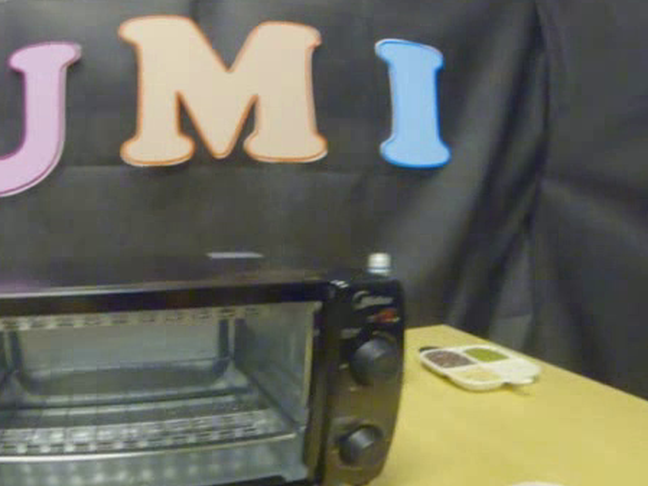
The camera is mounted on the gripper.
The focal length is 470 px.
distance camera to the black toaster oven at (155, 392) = 41.0 cm
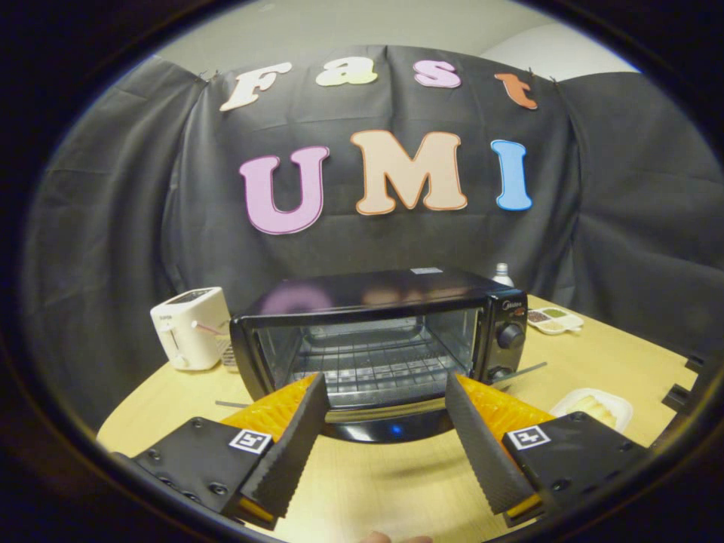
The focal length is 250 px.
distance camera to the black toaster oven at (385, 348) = 41.4 cm
